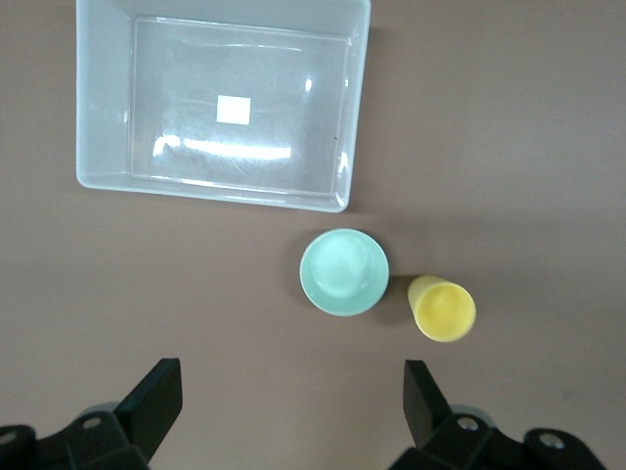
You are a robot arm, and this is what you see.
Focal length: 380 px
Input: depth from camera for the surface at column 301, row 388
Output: 58.5 centimeters.
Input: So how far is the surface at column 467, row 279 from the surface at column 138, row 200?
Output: 49.1 centimeters.
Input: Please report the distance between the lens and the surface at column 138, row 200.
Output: 54.2 centimeters.
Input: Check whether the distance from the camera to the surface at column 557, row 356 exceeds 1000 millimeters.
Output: No.
